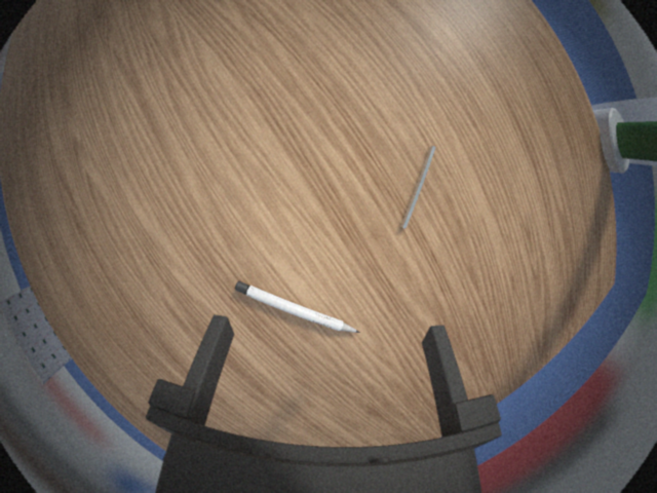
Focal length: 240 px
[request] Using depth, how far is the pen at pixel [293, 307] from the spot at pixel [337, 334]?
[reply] approx 4 cm
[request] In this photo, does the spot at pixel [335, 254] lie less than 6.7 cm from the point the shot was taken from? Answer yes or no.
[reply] No
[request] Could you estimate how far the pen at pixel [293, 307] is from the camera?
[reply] 17 cm or so.
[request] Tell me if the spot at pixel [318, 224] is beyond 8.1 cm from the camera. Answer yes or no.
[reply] Yes
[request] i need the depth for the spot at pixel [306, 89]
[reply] The depth is 14 cm.
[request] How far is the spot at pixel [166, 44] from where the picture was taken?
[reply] Roughly 12 cm from the viewpoint.
